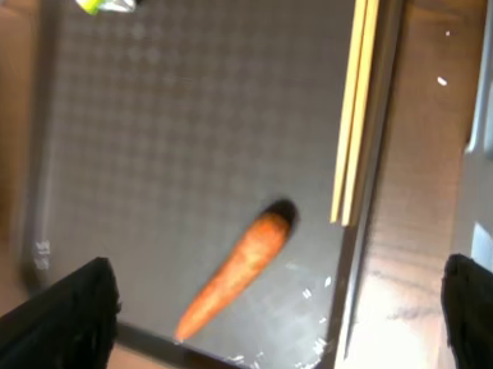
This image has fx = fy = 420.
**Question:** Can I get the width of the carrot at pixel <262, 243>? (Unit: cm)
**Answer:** I'd say 2.2 cm.

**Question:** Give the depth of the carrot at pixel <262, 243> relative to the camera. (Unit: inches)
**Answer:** The depth is 11.0 in.

